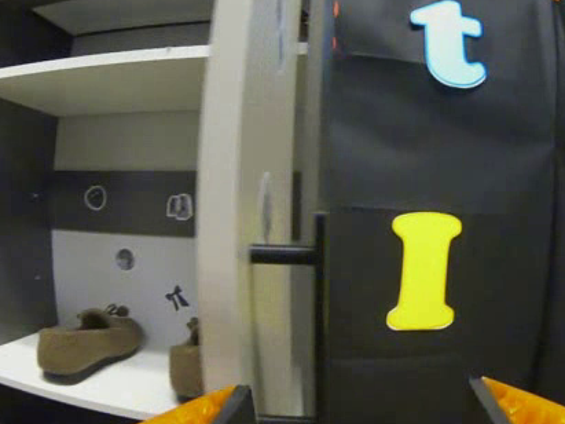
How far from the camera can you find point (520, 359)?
0.93 meters

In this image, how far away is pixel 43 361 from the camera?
485 mm

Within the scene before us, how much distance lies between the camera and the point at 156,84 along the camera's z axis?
56.4 cm

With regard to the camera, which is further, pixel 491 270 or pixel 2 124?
pixel 491 270

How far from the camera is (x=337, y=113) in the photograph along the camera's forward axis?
3.265 feet

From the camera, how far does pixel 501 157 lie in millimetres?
947

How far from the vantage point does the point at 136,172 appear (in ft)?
2.36

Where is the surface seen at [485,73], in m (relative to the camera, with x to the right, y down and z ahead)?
(0.498, -0.393, 0.954)

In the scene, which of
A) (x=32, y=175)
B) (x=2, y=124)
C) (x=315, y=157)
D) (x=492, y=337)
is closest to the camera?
(x=315, y=157)

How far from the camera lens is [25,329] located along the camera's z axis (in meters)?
0.65

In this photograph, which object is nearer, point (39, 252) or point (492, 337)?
point (39, 252)

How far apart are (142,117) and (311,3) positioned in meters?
0.42

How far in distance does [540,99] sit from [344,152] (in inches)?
21.03

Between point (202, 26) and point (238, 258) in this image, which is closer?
point (238, 258)

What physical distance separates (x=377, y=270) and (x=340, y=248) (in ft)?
0.34

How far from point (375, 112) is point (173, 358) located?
0.77 metres

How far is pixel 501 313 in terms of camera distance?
3.108ft

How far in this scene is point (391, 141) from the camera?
3.222ft

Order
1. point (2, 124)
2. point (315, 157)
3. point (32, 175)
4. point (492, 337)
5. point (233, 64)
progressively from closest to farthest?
point (233, 64)
point (315, 157)
point (2, 124)
point (32, 175)
point (492, 337)

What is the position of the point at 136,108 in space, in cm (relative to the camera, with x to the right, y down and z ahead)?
(-25.0, -19.1, 68.8)

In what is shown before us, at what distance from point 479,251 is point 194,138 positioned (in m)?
0.70

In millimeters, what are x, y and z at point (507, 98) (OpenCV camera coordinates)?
(551, -320, 945)

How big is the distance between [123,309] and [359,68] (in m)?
0.79
